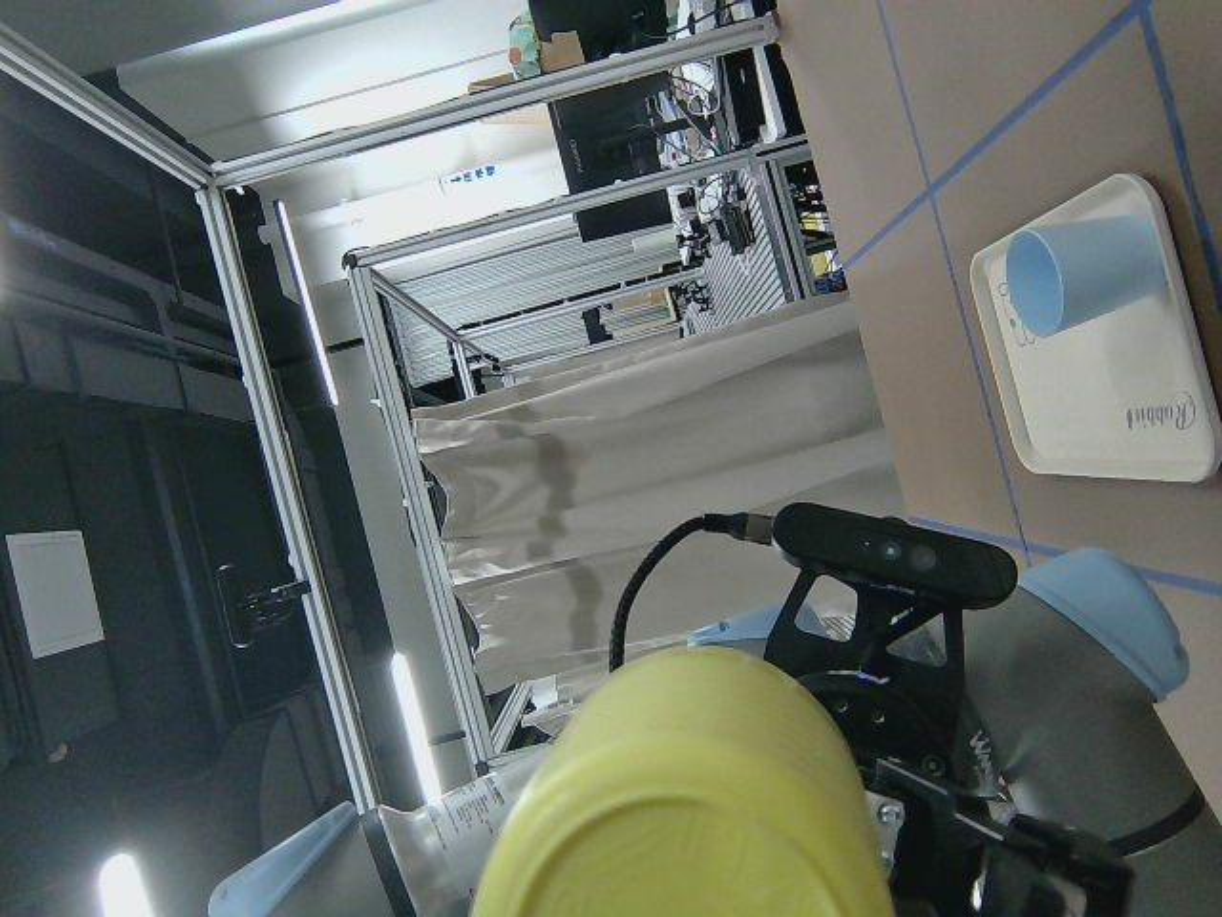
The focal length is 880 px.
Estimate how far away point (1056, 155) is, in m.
0.702
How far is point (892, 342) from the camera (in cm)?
122.0
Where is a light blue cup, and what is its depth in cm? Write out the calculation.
Location: (1072, 272)
Endpoints: (1075, 223), (1094, 319)
Apparent span = sqrt((1094 - 1075)**2 + (319 - 223)**2) = 98 px
Actual span ~ 6.7 cm
Depth = focal length * actual span / apparent span = 880 * 6.7 / 98 = 60.2 cm
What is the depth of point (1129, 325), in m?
0.656
